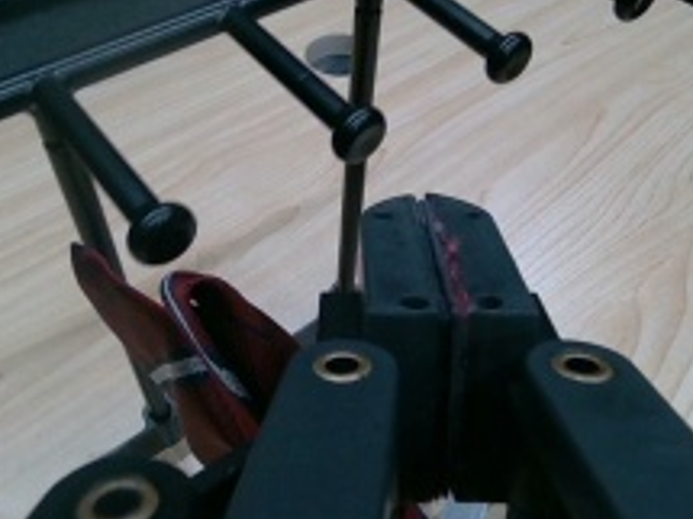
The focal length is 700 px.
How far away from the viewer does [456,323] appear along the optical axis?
8.2 centimetres

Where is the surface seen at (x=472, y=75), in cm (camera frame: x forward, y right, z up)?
(44.9, 8.2, 12.0)

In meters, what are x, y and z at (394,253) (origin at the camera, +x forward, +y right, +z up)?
(0.097, 0.007, 0.001)

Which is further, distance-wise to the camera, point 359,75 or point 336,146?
point 359,75

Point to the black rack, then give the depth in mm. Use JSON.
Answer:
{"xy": [201, 27], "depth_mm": 154}

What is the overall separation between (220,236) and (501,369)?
0.290 meters

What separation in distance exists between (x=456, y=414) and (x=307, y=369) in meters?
0.022

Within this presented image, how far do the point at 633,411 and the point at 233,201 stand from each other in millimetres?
326

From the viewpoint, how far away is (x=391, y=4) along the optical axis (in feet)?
1.639

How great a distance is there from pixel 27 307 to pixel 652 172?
1.116 ft

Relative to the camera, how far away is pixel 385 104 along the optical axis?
1.410ft

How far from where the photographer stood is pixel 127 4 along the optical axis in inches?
62.76

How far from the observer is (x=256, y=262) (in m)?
0.351

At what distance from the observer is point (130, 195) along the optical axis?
122mm

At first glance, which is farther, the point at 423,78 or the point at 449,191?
the point at 423,78

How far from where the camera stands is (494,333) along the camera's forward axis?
0.082 meters

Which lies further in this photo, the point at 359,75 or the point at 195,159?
the point at 195,159

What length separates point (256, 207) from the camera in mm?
374
